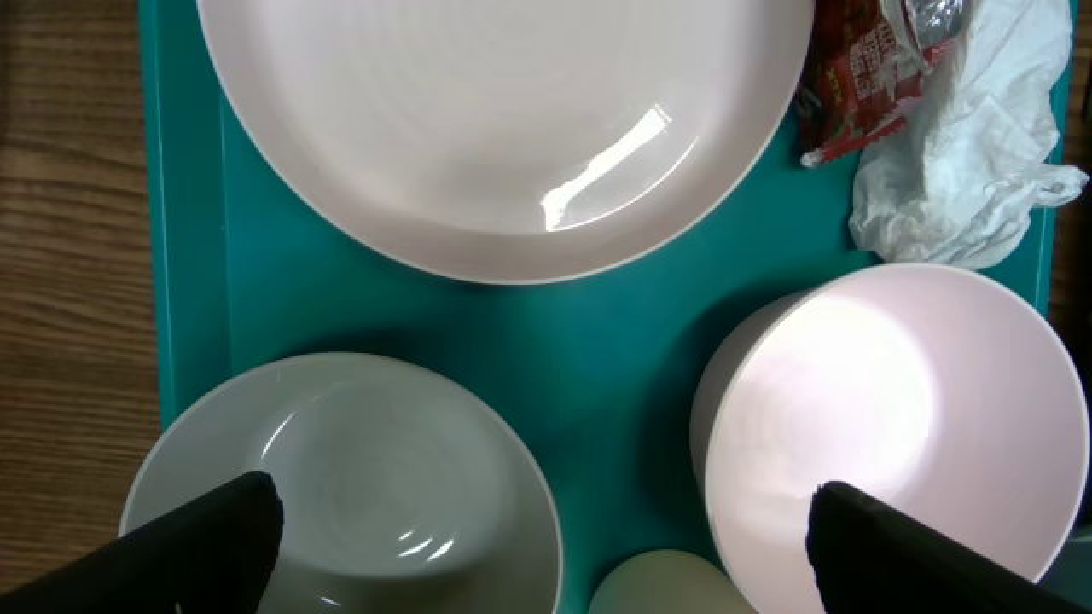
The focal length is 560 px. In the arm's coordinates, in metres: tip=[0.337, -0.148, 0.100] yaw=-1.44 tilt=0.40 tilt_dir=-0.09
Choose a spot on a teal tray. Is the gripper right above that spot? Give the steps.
Teal tray: at (582, 352)
Spot straight below the gripper: (519, 385)
Gap right in the image ≈ 0.022 m
Gap up in the image ≈ 0.012 m
Image right, in the arm's axes = (cos(yaw), sin(yaw)) = (cos(-1.44), sin(-1.44)) = (0.130, -0.991)
Image up, in the arm's axes = (-sin(yaw), cos(yaw)) = (0.991, 0.130)
Move = gap right × image right + gap up × image up = 0.022 × (0.130, -0.991) + 0.012 × (0.991, 0.130) = (0.015, -0.020) m
Goal = tip + move = (0.337, -0.148) + (0.015, -0.020) = (0.352, -0.168) m
Distance to move = √(0.015² + (-0.020)²) = 0.025 m
Lined up (within 0.02 m)? 0.025 ≥ 0.02, so no
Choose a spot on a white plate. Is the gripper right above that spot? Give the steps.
White plate: at (514, 137)
Spot straight below the gripper: (519, 385)
Gap right in the image ≈ -0.002 m
Gap up in the image ≈ 0.086 m
Image right, in the arm's axes = (cos(yaw), sin(yaw)) = (cos(-1.44), sin(-1.44)) = (0.130, -0.991)
Image up, in the arm's axes = (-sin(yaw), cos(yaw)) = (0.991, 0.130)
Move = gap right × image right + gap up × image up = -0.002 × (0.130, -0.991) + 0.086 × (0.991, 0.130) = (0.085, 0.013) m
Goal = tip + move = (0.337, -0.148) + (0.085, 0.013) = (0.422, -0.135) m
Distance to move = √(0.085² + 0.013²) = 0.086 m
Lined up (within 0.02 m)? 0.086 ≥ 0.02, so no
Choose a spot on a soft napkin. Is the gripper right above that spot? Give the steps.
Soft napkin: at (952, 179)
Spot straight below the gripper: (519, 385)
Gap right in the image ≈ 0.135 m
Gap up in the image ≈ 0.071 m
Image right, in the arm's axes = (cos(yaw), sin(yaw)) = (cos(-1.44), sin(-1.44)) = (0.130, -0.991)
Image up, in the arm's axes = (-sin(yaw), cos(yaw)) = (0.991, 0.130)
Move = gap right × image right + gap up × image up = 0.135 × (0.130, -0.991) + 0.071 × (0.991, 0.130) = (0.088, -0.125) m
Goal = tip + move = (0.337, -0.148) + (0.088, -0.125) = (0.425, -0.273) m
Distance to move = √(0.088² + (-0.125)²) = 0.153 m
Lined up (within 0.02 m)? 0.153 ≥ 0.02, so no
